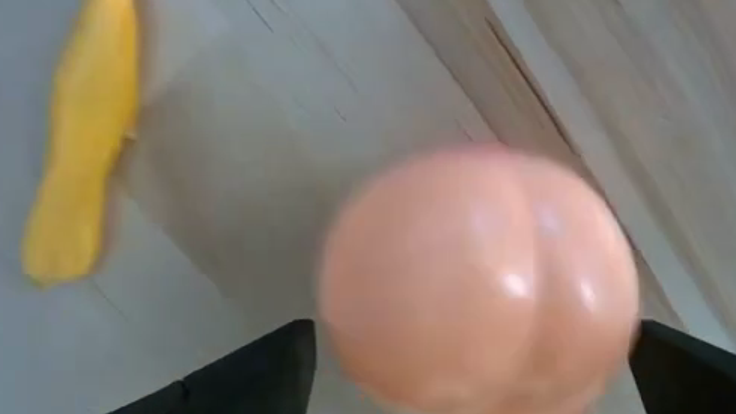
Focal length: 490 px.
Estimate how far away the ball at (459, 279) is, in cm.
9.9
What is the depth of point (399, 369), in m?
0.090
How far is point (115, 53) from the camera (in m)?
0.094
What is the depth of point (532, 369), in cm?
9.4
